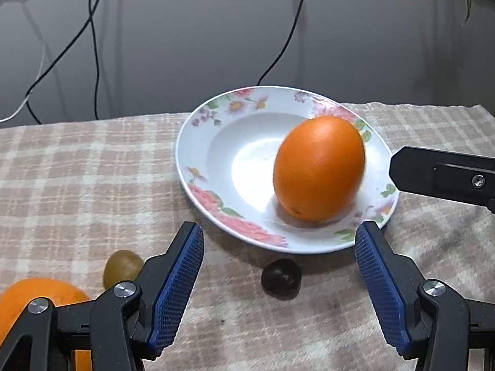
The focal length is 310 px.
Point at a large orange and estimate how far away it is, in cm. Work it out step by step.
Position in the image: (321, 158)
Edge pixels: (301, 219), (335, 117)
Span in the image = sqrt((335 - 301)^2 + (219 - 117)^2) = 108 px
Real span: about 7.1 cm
Depth = focal length * real span / span in the image = 310 * 7.1 / 108 = 20.4 cm
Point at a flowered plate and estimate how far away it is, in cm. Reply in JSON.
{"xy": [228, 144], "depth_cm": 26.2}
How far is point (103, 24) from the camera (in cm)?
35.1
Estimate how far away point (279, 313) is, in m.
0.18
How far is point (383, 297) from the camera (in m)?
0.08
